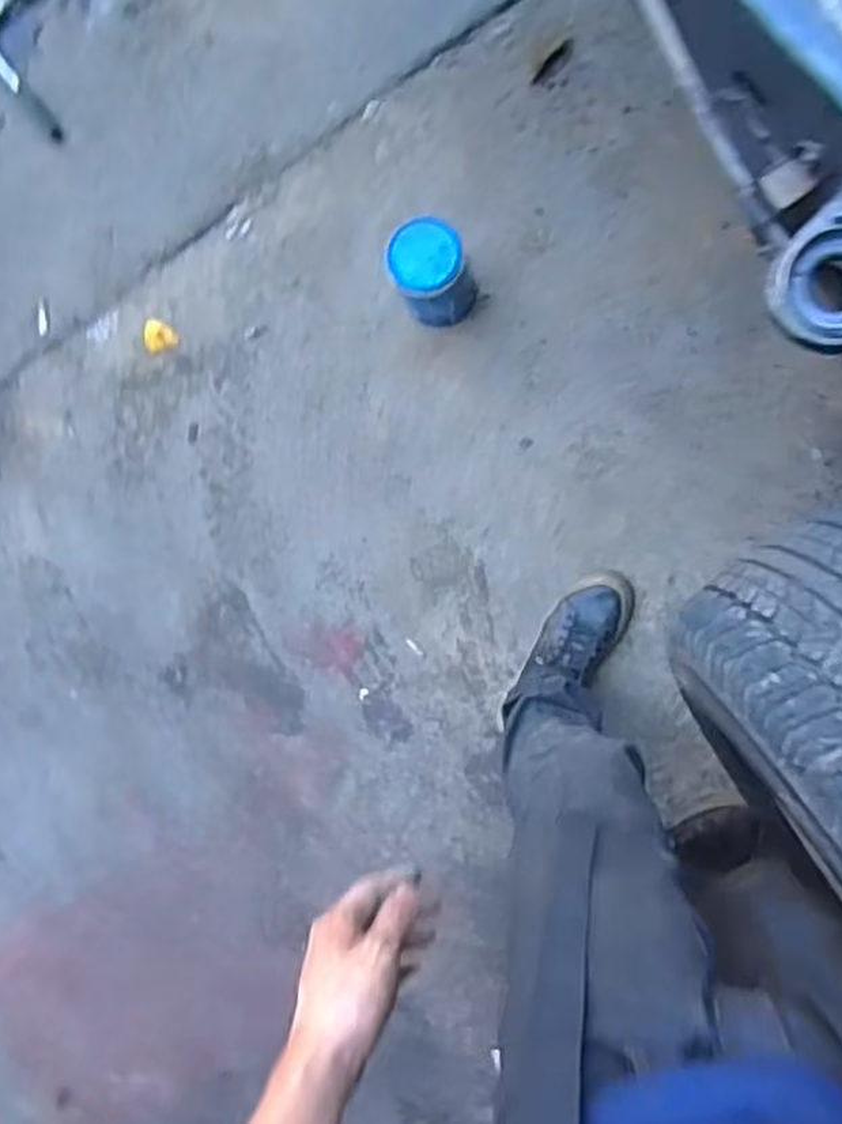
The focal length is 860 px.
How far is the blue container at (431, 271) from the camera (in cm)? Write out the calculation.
Opposite edges: (409, 219), (450, 326)
Physical span ≈ 16.5 cm
Apparent span = √((450 − 409)² + (326 − 219)²) = 115 px
Depth = focal length × physical span / apparent span = 860 × 16.5 / 115 = 123.4 cm
